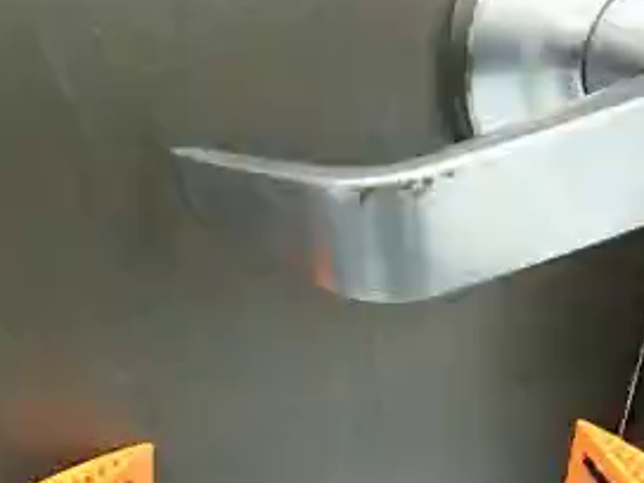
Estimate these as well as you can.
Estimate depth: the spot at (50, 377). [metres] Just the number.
0.151
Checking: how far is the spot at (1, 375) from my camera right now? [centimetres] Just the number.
14.6
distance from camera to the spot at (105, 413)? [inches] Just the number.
6.3
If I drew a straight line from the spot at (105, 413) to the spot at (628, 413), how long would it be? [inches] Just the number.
8.6
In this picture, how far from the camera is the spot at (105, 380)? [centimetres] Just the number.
15.6
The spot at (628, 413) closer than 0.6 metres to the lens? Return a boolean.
true
